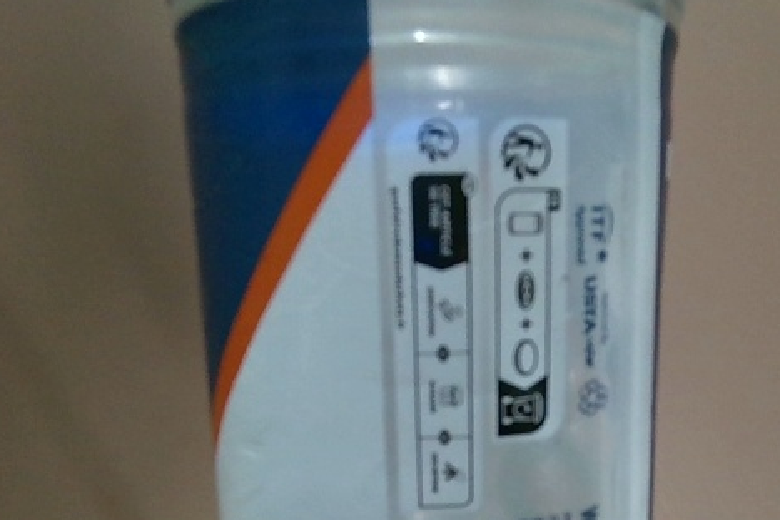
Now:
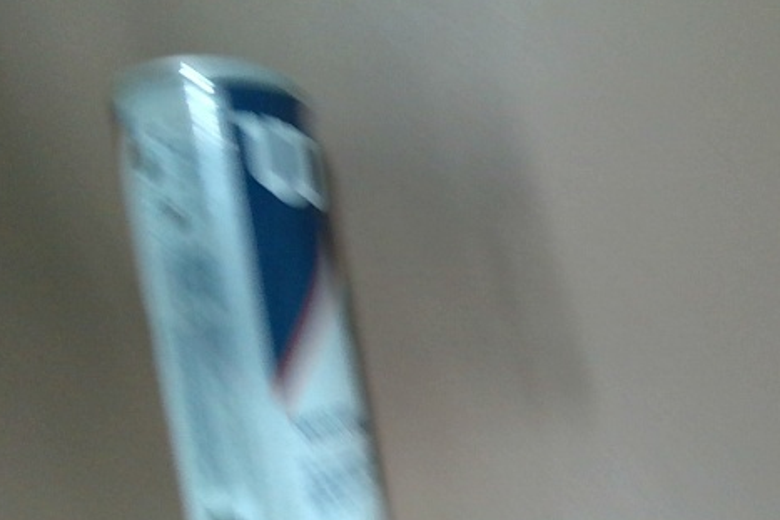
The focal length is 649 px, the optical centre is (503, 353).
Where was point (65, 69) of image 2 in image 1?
out of view
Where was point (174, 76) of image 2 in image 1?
moved
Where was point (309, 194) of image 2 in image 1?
moved
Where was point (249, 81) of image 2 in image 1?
moved
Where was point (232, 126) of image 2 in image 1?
moved
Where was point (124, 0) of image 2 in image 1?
out of view
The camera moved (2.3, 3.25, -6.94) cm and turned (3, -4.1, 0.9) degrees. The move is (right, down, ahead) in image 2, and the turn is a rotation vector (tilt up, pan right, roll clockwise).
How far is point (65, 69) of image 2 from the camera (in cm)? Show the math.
In image 1: out of view, so can't triangulate
Depth by eye ≈ 30.9 cm
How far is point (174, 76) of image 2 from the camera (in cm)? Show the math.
In image 1: it moved, so can't triangulate
Depth by eye ≈ 21.9 cm
